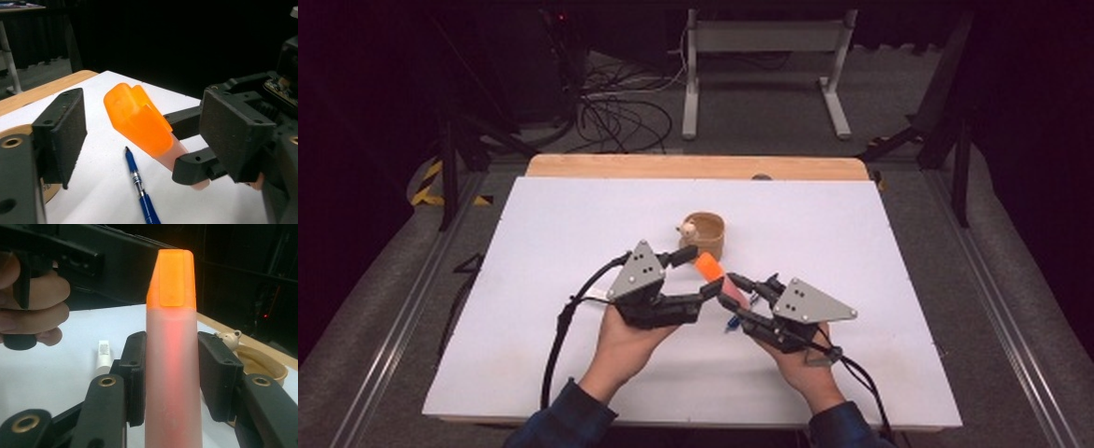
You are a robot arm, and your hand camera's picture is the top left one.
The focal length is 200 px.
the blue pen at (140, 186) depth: 26.2 cm
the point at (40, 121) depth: 7.2 cm
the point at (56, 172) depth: 7.5 cm
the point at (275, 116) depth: 16.1 cm
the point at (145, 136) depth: 9.7 cm
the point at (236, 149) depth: 8.4 cm
